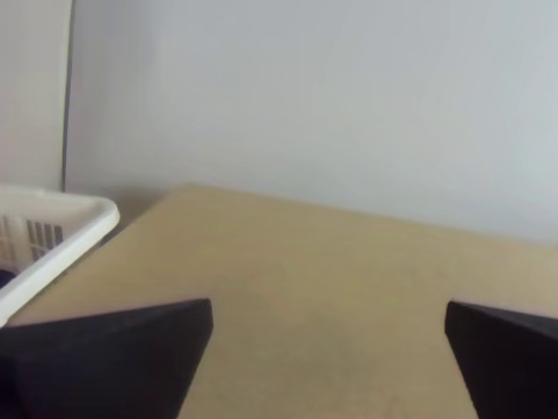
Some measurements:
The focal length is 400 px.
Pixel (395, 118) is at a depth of twenty-four inches.
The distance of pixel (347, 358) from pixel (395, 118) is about seventeen inches.
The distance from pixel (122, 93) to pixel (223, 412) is twenty-five inches.
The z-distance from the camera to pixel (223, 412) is nine inches.
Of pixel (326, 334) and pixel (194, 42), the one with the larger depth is pixel (194, 42).
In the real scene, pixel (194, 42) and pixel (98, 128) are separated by ten inches, point to point.
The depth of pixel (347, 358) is eleven inches.
